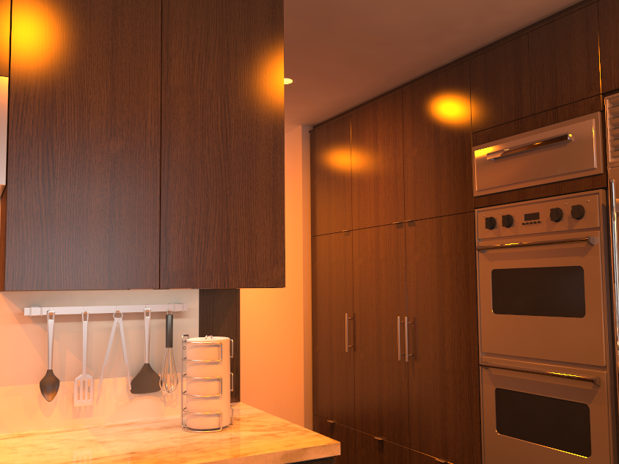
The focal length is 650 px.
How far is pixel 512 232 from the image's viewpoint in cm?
303

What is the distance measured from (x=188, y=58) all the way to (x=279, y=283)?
0.82 meters

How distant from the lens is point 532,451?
9.44 ft

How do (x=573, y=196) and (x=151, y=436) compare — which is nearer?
(x=151, y=436)

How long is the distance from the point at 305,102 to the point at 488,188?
1597mm

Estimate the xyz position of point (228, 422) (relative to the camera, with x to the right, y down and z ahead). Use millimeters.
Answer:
(-266, 626, 2141)

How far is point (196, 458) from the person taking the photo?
1.77 metres

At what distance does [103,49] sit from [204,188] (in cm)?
53

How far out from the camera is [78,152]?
200cm

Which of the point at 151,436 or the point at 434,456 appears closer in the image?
the point at 151,436

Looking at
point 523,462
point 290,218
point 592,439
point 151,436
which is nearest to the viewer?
point 151,436

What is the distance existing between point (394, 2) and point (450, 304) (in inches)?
61.2

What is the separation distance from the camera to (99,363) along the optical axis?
227 centimetres

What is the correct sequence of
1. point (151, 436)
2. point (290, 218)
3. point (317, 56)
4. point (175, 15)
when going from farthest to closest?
point (290, 218) > point (317, 56) > point (175, 15) > point (151, 436)

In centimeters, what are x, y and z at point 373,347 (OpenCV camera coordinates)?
(40, 72, 406)

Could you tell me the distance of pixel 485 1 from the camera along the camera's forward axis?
278cm

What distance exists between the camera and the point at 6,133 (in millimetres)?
1911

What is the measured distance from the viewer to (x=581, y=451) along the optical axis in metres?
2.65

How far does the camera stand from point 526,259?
116 inches

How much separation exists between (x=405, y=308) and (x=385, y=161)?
3.00ft

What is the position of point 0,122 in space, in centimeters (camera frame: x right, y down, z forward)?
(-89, -32, 191)

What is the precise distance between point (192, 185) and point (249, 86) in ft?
1.36

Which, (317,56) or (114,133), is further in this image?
(317,56)
